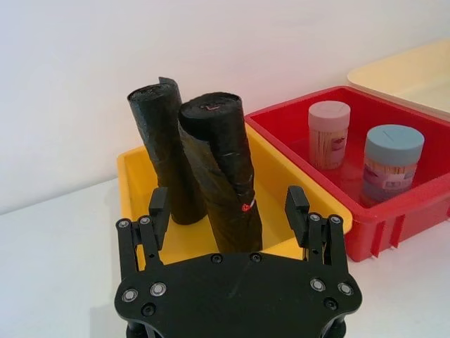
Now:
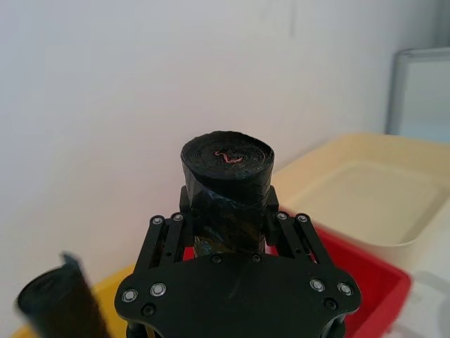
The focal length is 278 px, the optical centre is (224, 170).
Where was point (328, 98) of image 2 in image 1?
out of view
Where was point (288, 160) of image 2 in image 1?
[359, 67]
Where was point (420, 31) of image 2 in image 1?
out of view
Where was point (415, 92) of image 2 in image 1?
out of view
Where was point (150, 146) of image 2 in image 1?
[217, 31]
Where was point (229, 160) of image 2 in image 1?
moved
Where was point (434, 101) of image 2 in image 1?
out of view
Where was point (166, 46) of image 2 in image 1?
out of view
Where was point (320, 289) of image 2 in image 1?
on the gripper
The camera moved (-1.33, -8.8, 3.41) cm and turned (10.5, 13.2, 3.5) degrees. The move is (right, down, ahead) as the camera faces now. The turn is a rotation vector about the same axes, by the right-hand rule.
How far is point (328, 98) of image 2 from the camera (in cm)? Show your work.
In image 1: out of view, so can't triangulate
Estimated depth: about 61.0 cm
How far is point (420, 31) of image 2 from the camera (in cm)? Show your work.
In image 1: out of view, so can't triangulate
Estimated depth: about 75.6 cm
